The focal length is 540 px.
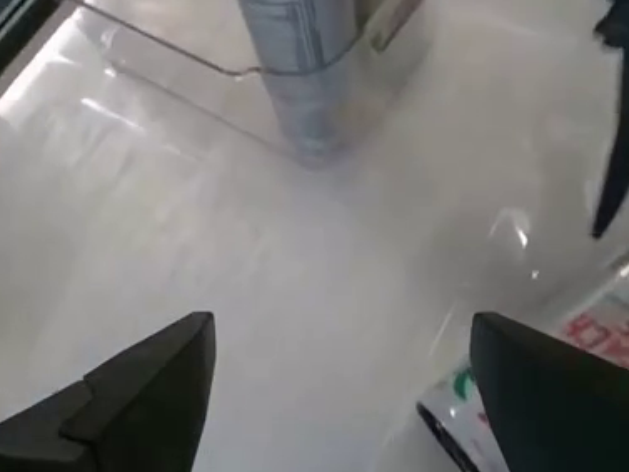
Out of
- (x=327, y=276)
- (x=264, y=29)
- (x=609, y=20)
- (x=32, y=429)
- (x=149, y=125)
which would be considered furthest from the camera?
(x=149, y=125)

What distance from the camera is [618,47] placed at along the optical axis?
0.17 meters

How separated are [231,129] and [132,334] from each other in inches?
5.98

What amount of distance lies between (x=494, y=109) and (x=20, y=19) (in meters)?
0.38

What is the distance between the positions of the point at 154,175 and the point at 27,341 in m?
0.13

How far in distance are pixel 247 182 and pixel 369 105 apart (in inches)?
3.63

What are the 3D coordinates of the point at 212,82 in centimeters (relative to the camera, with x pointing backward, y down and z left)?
(-39.3, -11.1, 7.4)

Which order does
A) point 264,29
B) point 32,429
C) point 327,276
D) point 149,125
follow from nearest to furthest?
point 32,429, point 264,29, point 327,276, point 149,125

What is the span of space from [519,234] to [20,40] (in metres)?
0.41

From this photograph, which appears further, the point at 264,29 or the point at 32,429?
the point at 264,29

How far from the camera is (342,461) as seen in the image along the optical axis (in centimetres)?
28.1

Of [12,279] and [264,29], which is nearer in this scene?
[264,29]

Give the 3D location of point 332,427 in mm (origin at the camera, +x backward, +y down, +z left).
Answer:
(-288, 103, -10)

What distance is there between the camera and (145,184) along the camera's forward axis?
14.48 inches

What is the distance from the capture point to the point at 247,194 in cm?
35.2

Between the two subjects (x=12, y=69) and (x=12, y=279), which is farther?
(x=12, y=69)

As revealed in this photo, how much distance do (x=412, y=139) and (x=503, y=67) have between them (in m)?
0.08

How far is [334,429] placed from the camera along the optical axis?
0.944ft

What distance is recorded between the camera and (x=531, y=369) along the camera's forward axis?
0.09 meters

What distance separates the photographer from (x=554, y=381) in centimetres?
7.9

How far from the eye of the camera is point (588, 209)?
0.32 metres

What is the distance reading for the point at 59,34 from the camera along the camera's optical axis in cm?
43.8

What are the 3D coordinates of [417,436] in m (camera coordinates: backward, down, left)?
(-0.280, 0.104, -0.054)
